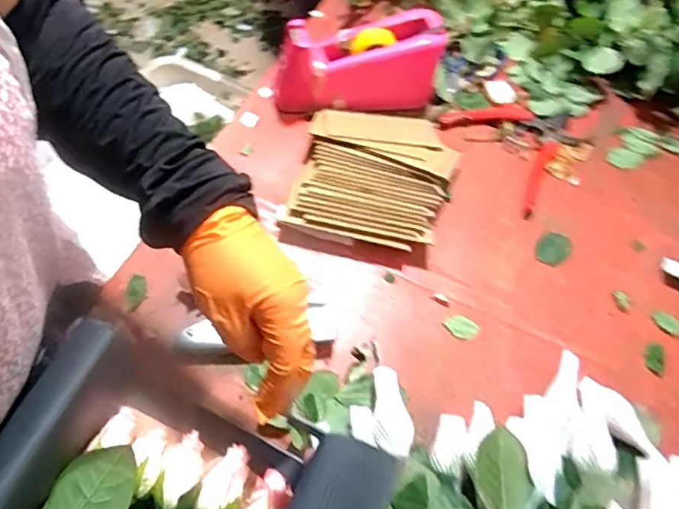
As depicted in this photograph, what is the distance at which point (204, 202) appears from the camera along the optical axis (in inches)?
13.21

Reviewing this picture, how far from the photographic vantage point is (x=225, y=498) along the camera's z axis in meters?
0.373

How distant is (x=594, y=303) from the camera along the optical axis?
24.46 inches

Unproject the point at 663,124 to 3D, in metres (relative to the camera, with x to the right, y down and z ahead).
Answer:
(0.414, -0.175, 0.756)

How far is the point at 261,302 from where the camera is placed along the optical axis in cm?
34.4

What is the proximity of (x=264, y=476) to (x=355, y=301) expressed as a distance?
0.715ft

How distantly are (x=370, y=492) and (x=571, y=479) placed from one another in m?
0.300

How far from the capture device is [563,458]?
530 millimetres

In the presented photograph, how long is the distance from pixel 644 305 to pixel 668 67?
1.035 feet

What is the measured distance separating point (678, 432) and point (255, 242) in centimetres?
45.1

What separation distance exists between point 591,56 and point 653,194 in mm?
199

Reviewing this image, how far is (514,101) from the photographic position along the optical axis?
0.733m

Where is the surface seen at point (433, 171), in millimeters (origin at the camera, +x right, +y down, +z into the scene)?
(101, -96, 619)

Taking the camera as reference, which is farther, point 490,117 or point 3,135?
point 490,117

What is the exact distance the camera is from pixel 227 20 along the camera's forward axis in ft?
5.851

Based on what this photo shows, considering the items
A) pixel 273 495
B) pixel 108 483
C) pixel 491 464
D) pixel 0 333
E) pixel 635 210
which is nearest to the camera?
pixel 0 333

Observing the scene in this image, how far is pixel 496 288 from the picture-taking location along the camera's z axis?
2.003 ft

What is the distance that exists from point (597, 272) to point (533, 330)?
109mm

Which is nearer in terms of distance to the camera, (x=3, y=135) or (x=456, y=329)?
(x=3, y=135)

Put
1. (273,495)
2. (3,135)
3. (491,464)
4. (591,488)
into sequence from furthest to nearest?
(591,488), (491,464), (273,495), (3,135)

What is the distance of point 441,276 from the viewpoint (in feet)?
1.990

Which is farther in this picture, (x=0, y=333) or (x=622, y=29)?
(x=622, y=29)

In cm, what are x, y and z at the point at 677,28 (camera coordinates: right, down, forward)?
(42.0, -29.1, 72.3)
